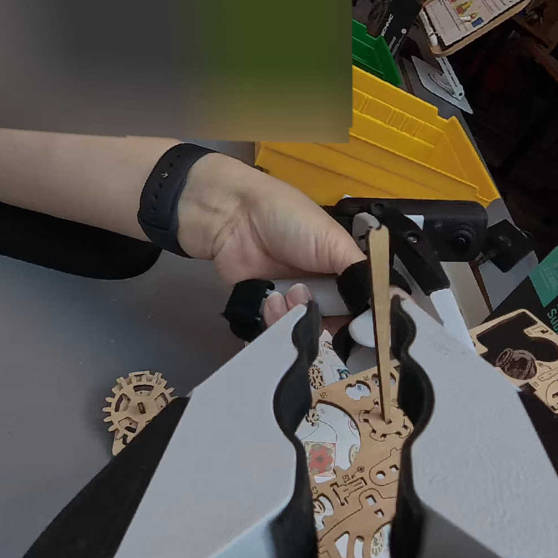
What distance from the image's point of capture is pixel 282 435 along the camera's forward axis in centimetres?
8.3

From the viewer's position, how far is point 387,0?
1147 millimetres

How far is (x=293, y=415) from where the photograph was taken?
99 millimetres

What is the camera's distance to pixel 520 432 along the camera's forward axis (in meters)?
0.075

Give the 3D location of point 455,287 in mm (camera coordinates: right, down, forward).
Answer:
(231, 14, 559)

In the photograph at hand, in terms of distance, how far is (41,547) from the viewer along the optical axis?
0.068 meters

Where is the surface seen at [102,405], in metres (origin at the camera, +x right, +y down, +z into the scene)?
(-0.111, 0.086, 0.311)

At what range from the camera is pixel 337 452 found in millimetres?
322

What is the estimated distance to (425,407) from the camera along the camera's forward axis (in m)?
0.088

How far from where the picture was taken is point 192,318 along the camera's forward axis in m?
0.386

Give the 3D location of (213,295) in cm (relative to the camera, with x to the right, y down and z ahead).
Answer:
(-5.2, 1.9, 41.3)

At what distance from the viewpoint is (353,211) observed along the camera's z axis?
326 mm
